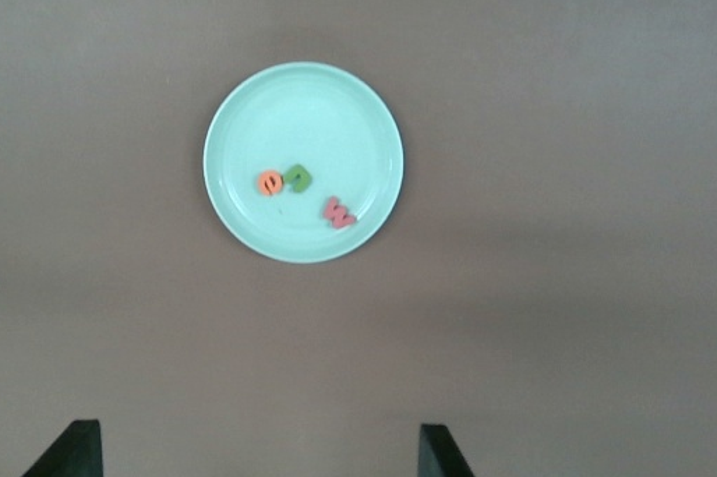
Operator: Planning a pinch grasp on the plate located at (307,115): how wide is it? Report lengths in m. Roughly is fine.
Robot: Maybe 0.20 metres.
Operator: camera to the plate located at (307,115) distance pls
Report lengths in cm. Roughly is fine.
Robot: About 54 centimetres from the camera.
